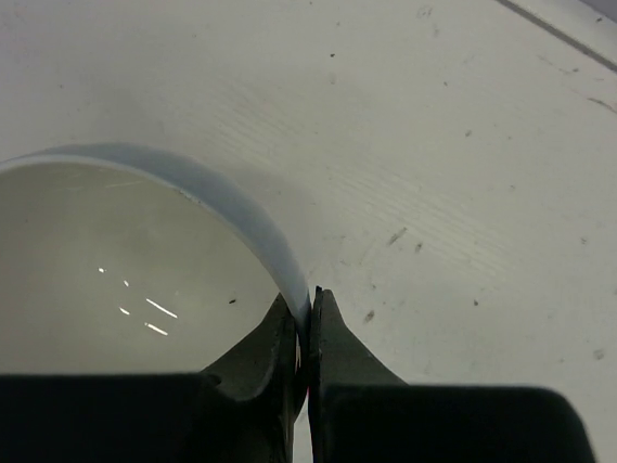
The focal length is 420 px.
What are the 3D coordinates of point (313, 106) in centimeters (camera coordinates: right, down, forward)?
(0.3, -7.2, 24.8)

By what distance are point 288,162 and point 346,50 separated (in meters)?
0.071

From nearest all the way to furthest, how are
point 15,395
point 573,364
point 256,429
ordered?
point 15,395 → point 256,429 → point 573,364

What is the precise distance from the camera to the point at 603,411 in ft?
0.926

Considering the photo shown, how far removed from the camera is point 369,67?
245mm

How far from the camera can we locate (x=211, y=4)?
239 mm

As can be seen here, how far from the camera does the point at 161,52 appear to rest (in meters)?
0.243

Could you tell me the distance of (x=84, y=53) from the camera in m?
0.242

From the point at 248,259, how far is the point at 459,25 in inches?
7.30

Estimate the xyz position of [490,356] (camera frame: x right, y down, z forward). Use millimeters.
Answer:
(122, 84, 274)

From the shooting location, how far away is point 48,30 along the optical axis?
240 mm

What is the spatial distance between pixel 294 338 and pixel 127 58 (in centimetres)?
20.5

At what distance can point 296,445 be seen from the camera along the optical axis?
0.926 ft

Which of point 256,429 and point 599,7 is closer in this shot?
point 256,429

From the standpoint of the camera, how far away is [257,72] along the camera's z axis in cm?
24.5

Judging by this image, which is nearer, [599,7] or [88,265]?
[88,265]

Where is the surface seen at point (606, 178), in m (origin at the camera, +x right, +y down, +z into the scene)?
(0.188, -0.034, 0.256)

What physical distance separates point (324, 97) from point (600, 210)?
7.43 inches

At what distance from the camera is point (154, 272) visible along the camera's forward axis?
17.2 cm

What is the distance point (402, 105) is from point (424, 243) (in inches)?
3.32

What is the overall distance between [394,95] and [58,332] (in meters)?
0.207

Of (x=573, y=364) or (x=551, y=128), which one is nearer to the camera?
(x=551, y=128)

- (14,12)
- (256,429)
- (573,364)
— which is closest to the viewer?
(256,429)
